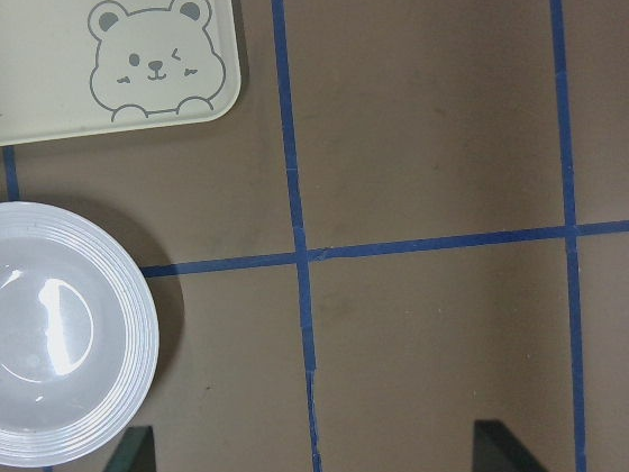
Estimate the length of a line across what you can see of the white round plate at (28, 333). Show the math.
Physical size: about 22.7 cm
Edge pixels: (34, 203), (34, 466)
Size in the image = 466 - 203 = 263 px
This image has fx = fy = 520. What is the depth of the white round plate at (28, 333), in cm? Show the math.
Depth = focal length * physical size / size in the image = 520 * 22.7 / 263 = 44.9 cm
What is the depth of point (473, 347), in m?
0.472
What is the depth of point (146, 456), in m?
0.138
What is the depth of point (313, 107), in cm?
45.2
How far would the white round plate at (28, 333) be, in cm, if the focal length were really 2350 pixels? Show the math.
Depth = focal length * physical size / size in the image = 2350 * 22.7 / 263 = 202.8 cm
